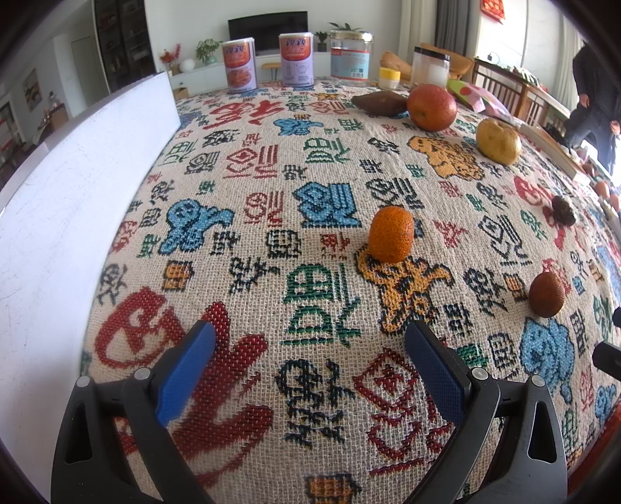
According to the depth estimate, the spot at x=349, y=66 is 14.2 inches from the camera.
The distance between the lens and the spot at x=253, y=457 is 3.0 inches.
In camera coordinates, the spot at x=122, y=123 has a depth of 6.1 inches.
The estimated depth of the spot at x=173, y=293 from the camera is 5.0 inches.
